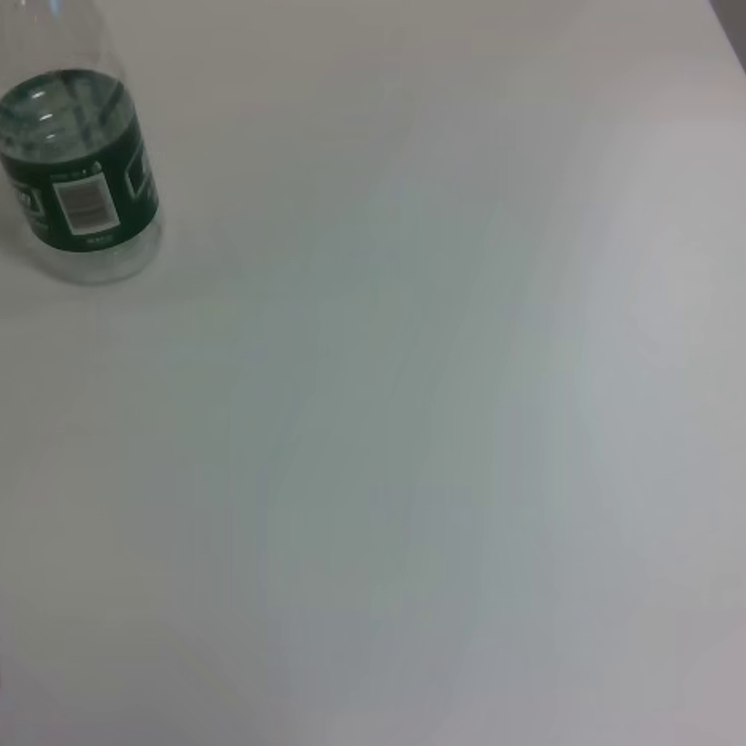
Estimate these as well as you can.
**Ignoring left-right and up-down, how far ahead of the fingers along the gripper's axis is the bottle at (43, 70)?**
293 millimeters

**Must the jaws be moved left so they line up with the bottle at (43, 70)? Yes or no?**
yes

